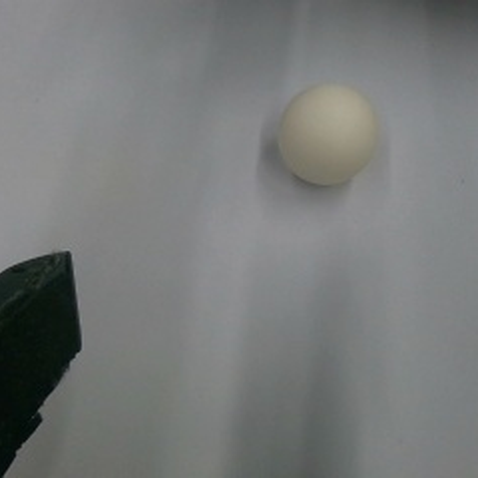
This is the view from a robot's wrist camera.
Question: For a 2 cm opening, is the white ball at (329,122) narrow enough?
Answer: no

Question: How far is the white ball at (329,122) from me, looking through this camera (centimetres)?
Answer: roughly 16.1 cm

